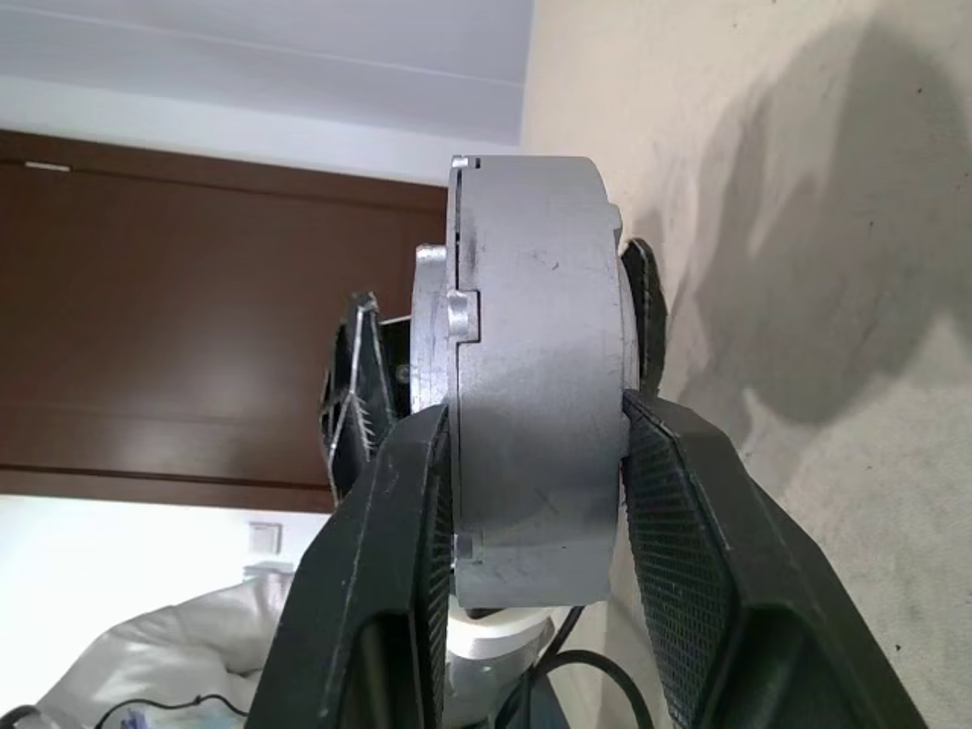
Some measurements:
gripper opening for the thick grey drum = 4 centimeters
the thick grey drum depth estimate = 9 centimeters
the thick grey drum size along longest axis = 8 centimeters
